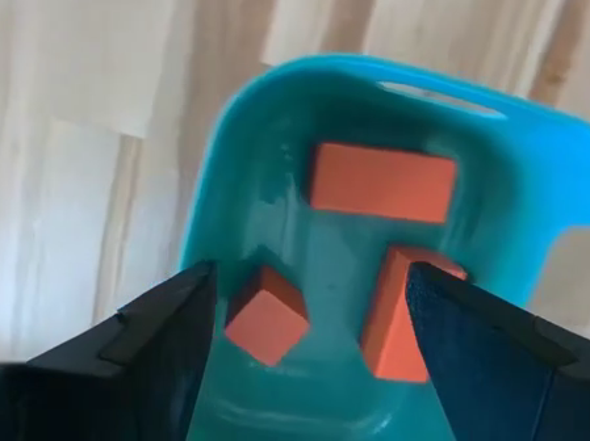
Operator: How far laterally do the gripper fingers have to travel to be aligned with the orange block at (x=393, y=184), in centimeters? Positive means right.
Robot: 3.8
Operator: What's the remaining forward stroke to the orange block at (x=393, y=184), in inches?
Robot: 3.1
